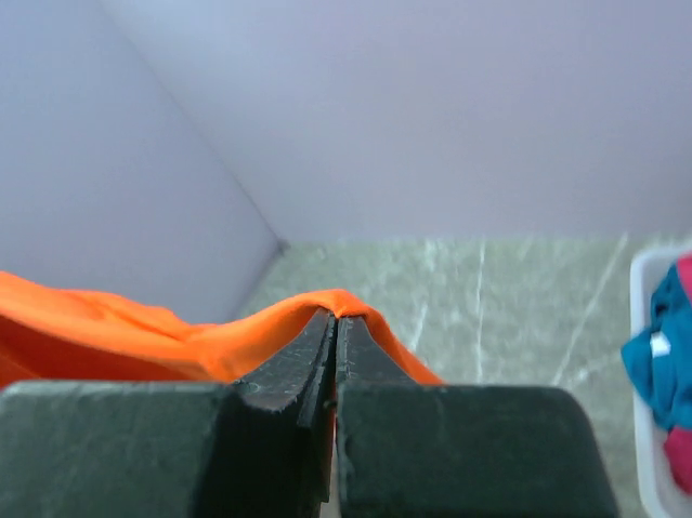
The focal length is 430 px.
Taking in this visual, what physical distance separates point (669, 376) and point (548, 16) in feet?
1.39

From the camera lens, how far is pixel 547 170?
2.177ft

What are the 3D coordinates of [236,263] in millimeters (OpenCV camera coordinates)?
(-275, 11, 1076)

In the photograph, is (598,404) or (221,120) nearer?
(598,404)

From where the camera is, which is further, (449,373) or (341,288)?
(341,288)

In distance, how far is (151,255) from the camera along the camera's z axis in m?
0.90

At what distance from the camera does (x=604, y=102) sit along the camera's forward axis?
547 millimetres

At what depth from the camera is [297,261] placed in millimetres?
1074

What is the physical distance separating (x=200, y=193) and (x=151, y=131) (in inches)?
6.61

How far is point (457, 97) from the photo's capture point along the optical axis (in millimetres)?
633

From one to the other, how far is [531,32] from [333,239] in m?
0.65

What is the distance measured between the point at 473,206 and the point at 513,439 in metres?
0.80

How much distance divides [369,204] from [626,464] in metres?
0.62

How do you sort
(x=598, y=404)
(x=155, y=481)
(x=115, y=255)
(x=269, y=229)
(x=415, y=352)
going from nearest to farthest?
(x=155, y=481) → (x=598, y=404) → (x=415, y=352) → (x=115, y=255) → (x=269, y=229)

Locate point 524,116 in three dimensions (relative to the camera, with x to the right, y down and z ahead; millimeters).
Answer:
(260, -208, 610)

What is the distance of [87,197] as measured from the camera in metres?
0.80

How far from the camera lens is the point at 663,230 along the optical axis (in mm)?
658

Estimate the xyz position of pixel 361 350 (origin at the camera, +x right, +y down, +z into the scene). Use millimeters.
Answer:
(3, 21, 96)

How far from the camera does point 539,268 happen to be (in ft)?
2.39

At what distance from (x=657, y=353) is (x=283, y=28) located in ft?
2.19

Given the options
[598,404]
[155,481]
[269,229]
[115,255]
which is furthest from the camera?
[269,229]

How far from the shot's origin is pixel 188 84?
862mm

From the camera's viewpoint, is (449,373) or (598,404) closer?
(598,404)
